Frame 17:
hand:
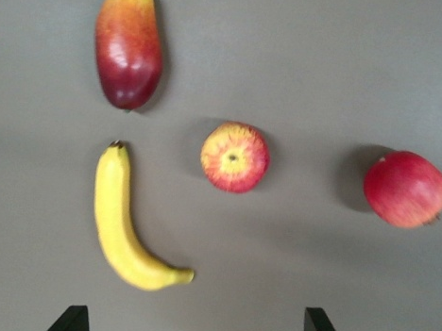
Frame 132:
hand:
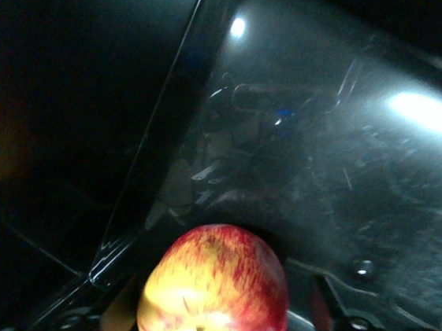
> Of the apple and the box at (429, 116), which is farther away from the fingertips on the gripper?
box
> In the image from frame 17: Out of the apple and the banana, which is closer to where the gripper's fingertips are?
apple
